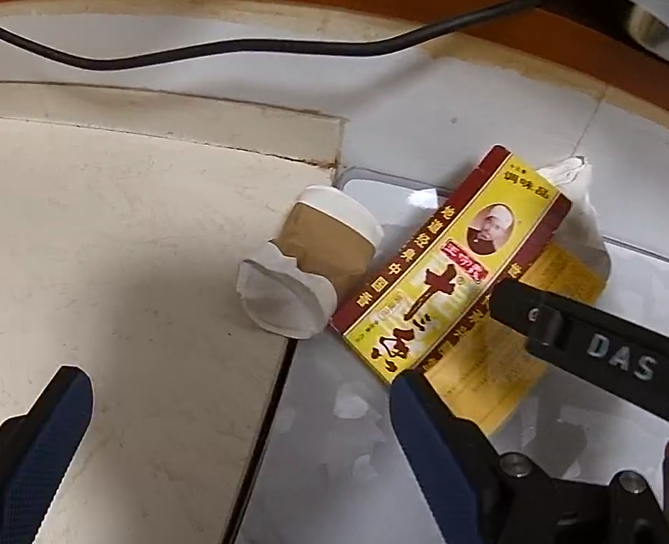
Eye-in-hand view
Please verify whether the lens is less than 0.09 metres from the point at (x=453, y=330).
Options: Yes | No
No

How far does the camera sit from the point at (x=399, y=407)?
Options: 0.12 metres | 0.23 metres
0.12 metres

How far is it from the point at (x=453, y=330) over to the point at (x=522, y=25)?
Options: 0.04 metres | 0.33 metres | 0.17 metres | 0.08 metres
0.17 metres

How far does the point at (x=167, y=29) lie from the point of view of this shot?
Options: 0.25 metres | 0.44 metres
0.25 metres

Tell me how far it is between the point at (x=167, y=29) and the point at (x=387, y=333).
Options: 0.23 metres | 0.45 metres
0.23 metres

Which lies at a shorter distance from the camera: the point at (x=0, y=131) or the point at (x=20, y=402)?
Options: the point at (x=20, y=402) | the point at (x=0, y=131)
the point at (x=20, y=402)

